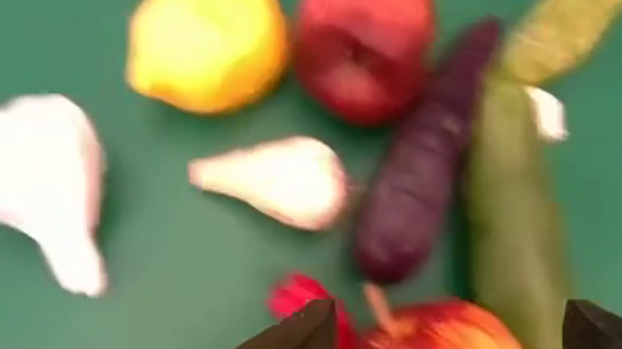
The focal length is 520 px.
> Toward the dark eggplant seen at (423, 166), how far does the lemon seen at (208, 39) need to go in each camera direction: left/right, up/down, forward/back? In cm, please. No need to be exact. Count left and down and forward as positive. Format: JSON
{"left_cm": -9, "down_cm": 5, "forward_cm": 1}
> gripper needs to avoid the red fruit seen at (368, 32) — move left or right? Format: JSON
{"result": "right"}
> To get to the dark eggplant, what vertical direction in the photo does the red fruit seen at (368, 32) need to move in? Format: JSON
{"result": "down"}
